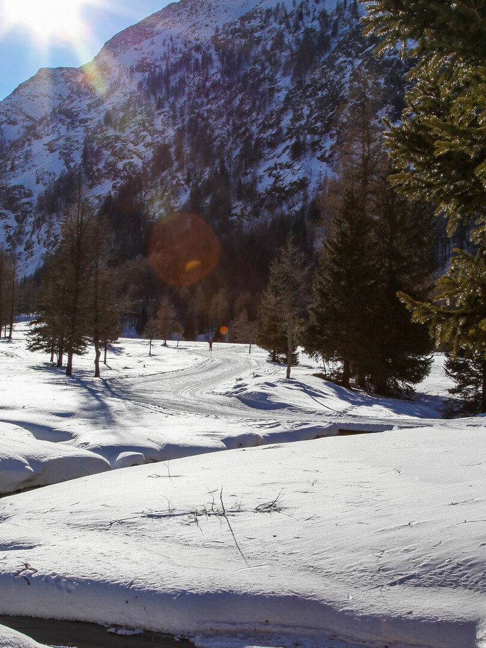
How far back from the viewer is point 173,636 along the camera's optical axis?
232 inches

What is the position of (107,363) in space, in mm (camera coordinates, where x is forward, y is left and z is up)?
(43749, 10233, -3201)

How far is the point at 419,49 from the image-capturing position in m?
4.33

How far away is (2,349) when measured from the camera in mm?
47258

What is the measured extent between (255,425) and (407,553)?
14008mm

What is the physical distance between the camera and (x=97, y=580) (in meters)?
6.57

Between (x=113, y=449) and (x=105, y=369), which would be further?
(x=105, y=369)

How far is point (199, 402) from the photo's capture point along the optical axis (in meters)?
26.9

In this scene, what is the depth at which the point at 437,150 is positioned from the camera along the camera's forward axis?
13.6ft

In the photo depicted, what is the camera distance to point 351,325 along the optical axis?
29.9 m

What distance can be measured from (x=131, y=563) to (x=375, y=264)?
2626 cm

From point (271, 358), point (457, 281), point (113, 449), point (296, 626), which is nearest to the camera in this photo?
point (457, 281)

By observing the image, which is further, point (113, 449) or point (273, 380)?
point (273, 380)

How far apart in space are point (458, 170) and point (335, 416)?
20113 millimetres

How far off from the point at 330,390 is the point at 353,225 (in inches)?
333

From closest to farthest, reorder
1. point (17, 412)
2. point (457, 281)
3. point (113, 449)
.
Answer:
point (457, 281) < point (113, 449) < point (17, 412)

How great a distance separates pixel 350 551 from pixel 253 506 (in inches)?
90.7

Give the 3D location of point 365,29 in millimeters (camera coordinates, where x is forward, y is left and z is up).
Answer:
(4708, -945, 2213)

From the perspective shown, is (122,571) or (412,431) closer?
(122,571)

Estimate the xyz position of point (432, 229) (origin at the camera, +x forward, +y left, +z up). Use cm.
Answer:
(2592, -839, 404)

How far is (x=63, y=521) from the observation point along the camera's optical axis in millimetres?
8634

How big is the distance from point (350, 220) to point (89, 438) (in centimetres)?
1887

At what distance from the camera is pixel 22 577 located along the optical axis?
6768mm
